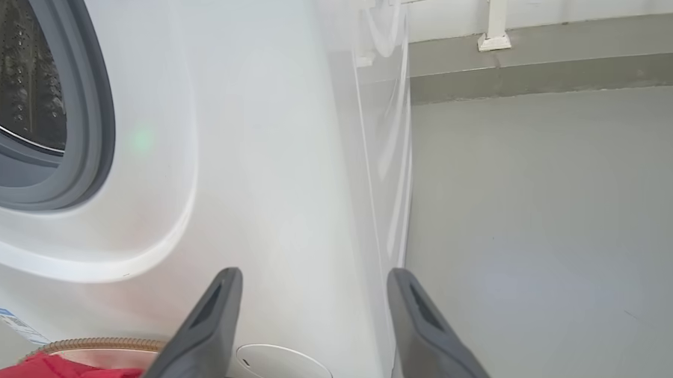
Looking at the spot at pixel column 368, row 104 and the spot at pixel column 662, row 309, the one further back is the spot at pixel column 662, row 309.
Measured from the camera, the spot at pixel column 261, row 177 is 7.9 inches away.
Between the spot at pixel column 243, row 119 and the spot at pixel column 517, row 125, the distance is 30.0 inches.
The spot at pixel column 192, row 181 is at a depth of 8.5 inches.
